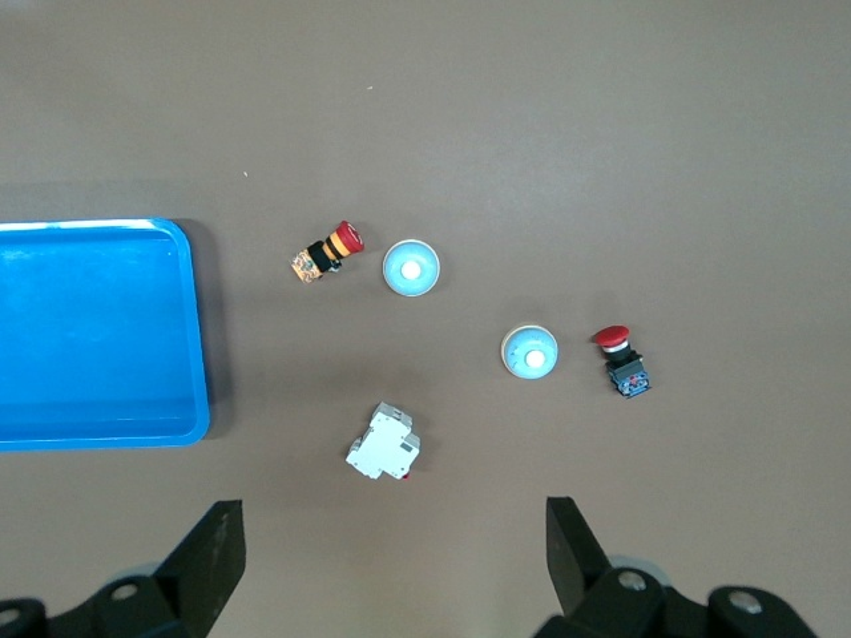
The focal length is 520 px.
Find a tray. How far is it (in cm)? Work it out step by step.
Pixel: (101, 362)
Endpoints: (98, 221), (105, 447)
Span in pixels = √((105 − 98)² + (447 − 221)²) = 226 px
Physical span ≈ 26.1 cm
Depth = focal length × physical span ÷ span in pixels = 520 × 26.1 ÷ 226 = 60.1 cm
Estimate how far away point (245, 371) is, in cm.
61.2
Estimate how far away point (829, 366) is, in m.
0.601
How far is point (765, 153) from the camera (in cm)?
55.9
